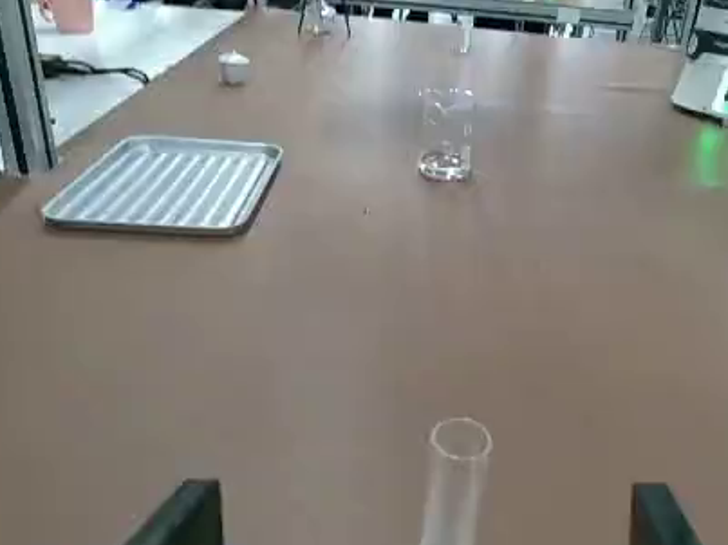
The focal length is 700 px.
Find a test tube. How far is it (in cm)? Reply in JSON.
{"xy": [461, 443], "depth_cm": 21.9}
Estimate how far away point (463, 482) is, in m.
0.211
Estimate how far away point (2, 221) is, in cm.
67.7
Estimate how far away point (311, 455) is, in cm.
44.5
